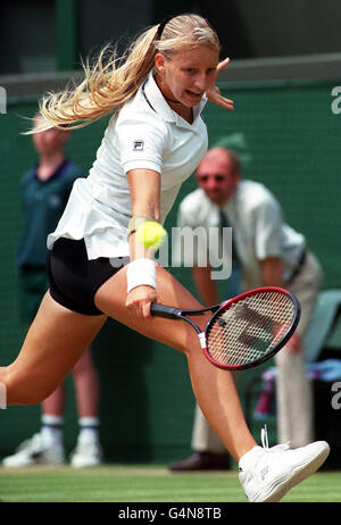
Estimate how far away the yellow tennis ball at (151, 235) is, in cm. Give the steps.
Opposite edges: (136, 234), (167, 234)
True size ≈ 8.6 cm
Size in the image = 167 - 136 = 31 px
Focal length ≈ 2320 px
Distance = focal length × true size / size in the image = 2320 × 8.6 / 31 = 643.6 cm
